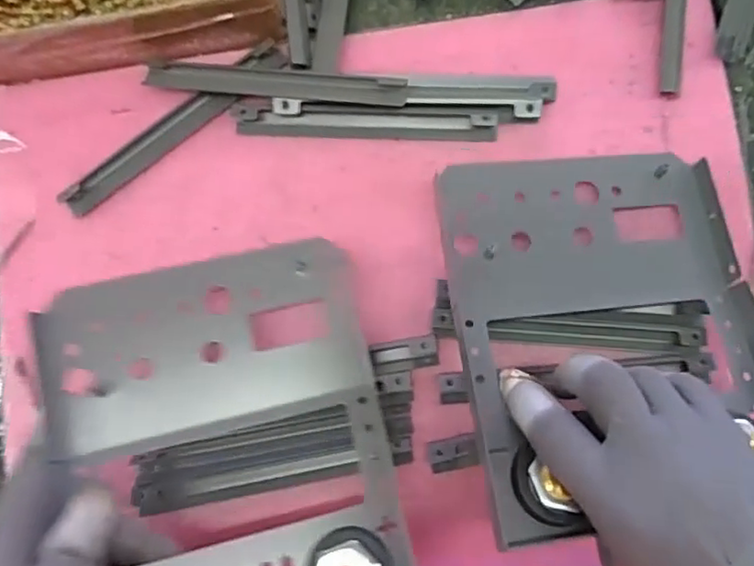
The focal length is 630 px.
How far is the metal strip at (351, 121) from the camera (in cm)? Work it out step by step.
Edges: (235, 119), (497, 127)
Physical size ~ 14.8 cm
Apparent size = sqrt((497 - 235)**2 + (127 - 119)**2) = 262 px
Depth = focal length * physical size / apparent size = 630 * 14.8 / 262 = 35.6 cm
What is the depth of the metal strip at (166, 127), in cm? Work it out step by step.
Edges: (68, 209), (281, 49)
Physical size ~ 15.0 cm
Apparent size = sqrt((281 - 68)**2 + (209 - 49)**2) = 266 px
Depth = focal length * physical size / apparent size = 630 * 15.0 / 266 = 35.5 cm
